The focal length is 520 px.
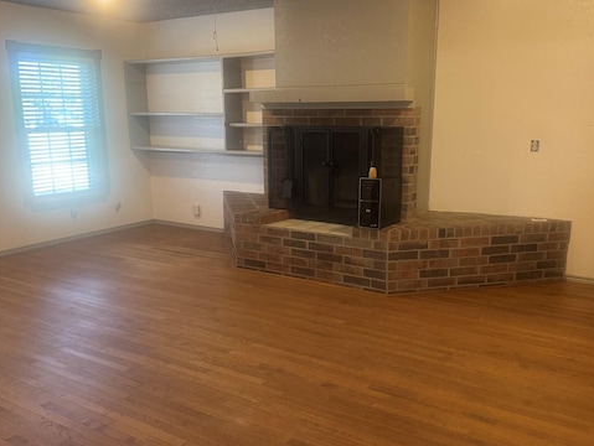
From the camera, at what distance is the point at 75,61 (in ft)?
18.9

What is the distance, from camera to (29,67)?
17.6 ft

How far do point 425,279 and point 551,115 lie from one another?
65.5 inches

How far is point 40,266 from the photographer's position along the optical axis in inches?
194

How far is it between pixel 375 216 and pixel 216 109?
2701 millimetres

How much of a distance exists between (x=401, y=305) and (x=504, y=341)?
83cm

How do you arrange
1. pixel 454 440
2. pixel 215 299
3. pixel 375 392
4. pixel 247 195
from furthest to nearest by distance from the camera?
pixel 247 195, pixel 215 299, pixel 375 392, pixel 454 440

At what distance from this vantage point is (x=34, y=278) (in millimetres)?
4588

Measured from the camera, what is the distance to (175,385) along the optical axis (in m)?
2.73

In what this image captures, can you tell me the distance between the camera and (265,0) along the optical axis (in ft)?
16.7

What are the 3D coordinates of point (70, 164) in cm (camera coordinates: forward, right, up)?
(582, -249, 65)

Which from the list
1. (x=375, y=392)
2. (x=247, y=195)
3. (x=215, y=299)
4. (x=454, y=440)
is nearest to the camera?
(x=454, y=440)

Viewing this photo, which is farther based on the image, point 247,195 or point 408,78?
point 247,195

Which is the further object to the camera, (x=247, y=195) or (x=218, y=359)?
(x=247, y=195)

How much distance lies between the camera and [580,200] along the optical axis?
13.7 feet

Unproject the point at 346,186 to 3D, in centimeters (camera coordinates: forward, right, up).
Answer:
(469, 45, 33)

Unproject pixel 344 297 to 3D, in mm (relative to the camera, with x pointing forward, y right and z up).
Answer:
(4011, 363, -577)

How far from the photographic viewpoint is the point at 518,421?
237 cm

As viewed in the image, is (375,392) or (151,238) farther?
(151,238)

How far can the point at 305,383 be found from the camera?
273 cm

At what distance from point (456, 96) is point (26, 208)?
172 inches

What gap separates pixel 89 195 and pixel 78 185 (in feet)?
0.59

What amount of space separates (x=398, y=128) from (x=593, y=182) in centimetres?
159
